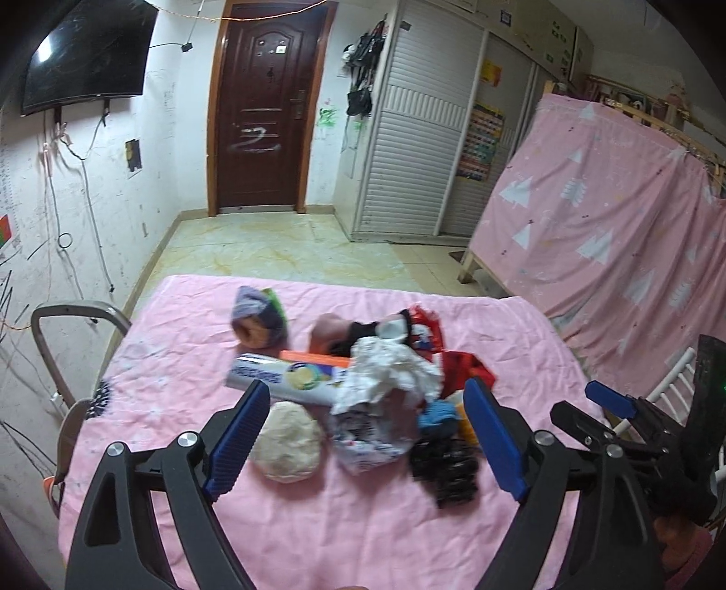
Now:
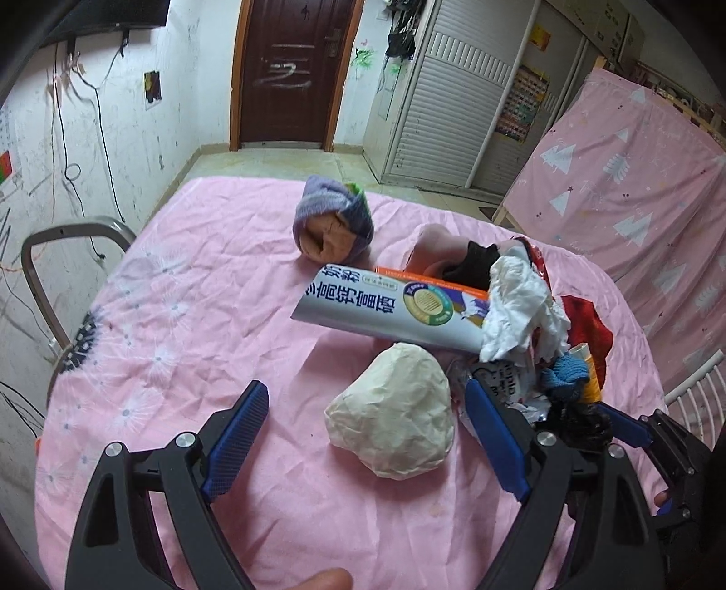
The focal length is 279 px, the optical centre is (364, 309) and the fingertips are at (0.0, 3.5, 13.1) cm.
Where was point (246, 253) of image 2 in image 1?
[204, 342]
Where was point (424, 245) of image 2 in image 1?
[316, 332]
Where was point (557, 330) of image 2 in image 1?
[416, 385]
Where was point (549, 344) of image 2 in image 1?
[408, 396]
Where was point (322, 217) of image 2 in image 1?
[246, 319]
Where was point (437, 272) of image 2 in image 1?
[326, 349]
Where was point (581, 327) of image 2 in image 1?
[461, 376]
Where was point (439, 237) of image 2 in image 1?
[327, 324]
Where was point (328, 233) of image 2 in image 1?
[251, 328]
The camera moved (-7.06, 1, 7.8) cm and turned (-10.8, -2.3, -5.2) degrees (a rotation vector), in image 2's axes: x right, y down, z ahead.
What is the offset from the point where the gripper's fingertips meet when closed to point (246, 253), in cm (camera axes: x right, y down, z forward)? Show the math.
Same point in image 1: (204, 342)
Lens distortion: too large to triangulate
Estimated depth: about 17.5 cm
Right of the camera: about -8.1 cm
Down from the camera: about -3.8 cm
From the fingertips = (right, down, depth) - fingertips = (-8.1, -3.8, 17.5) - (0.0, 3.5, 13.1) = (-8.1, -7.3, 4.4) cm
Between the fingers? no
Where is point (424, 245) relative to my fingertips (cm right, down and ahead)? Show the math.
Same point in image 1: (316, 332)
Lens distortion: small
With the camera's turn undone = (316, 332) rotated by (10.8, 2.3, 5.2) degrees = (328, 275)
Parallax in x = 328 - 424 = -96 px
Pixels from centre = 328 - 364 = -36 px
Depth = (focal length * move right - pixels from centre * move ahead) / parallax = (279 * (-7.06) - (-36) * 7.8) / (-96) = (-1969.74 - (-280.8)) / (-96) = -1688.94 / (-96) = 17.6 cm
Right of the camera: about 3.9 cm
Down from the camera: about -4.2 cm
From the fingertips = (right, down, depth) - fingertips = (3.9, -4.2, 17.6) - (0.0, 3.5, 13.1) = (3.9, -7.7, 4.5) cm
Between the fingers? no
